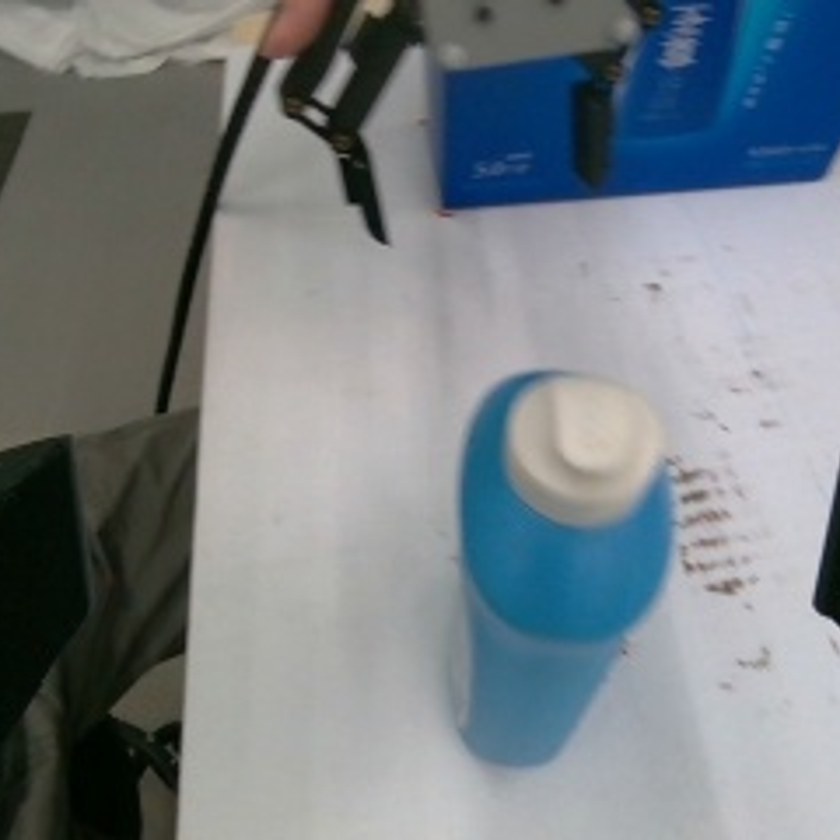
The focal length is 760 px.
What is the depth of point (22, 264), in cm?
143.0
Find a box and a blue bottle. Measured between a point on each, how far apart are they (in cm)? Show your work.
Box: pixel (729, 110), depth ~ 43.2 cm
Blue bottle: pixel (565, 488), depth ~ 15.6 cm
Difference across the image ~ 25.0 cm
Depth difference = 43.2 - 15.6 = 27.6 cm
Straight-line distance = sqrt(difference across the image**2 + depth difference**2) = sqrt(25.0**2 + 27.6**2) = 37.2 cm
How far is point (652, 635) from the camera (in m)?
0.326
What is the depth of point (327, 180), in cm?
50.6
